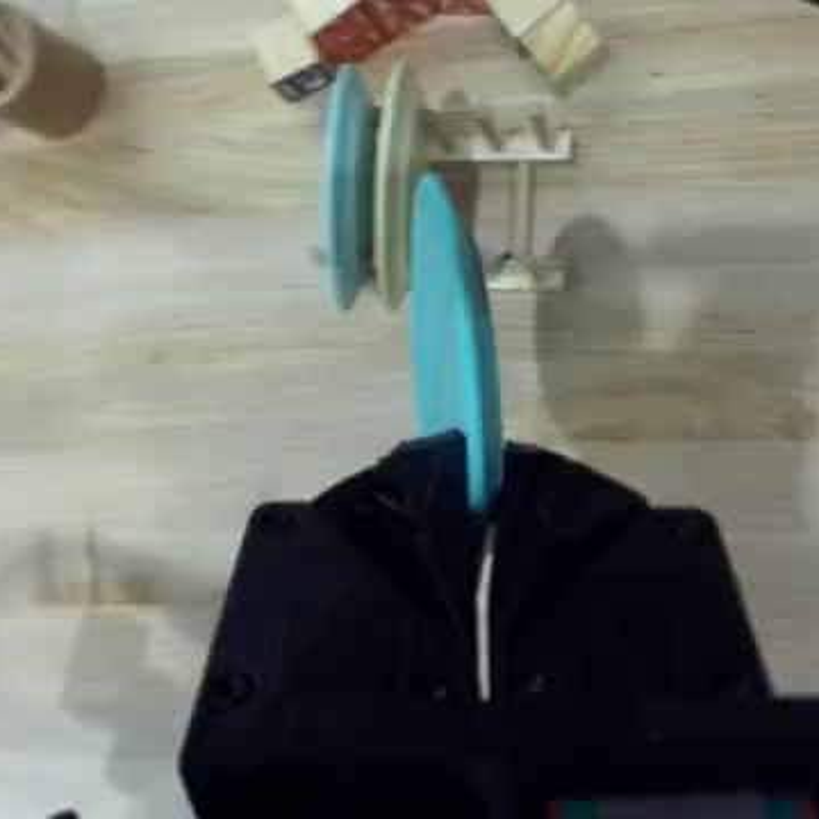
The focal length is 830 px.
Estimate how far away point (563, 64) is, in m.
0.41
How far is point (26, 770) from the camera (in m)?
0.51
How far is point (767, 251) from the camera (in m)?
0.43
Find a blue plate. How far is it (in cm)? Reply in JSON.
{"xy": [351, 105], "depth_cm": 35.4}
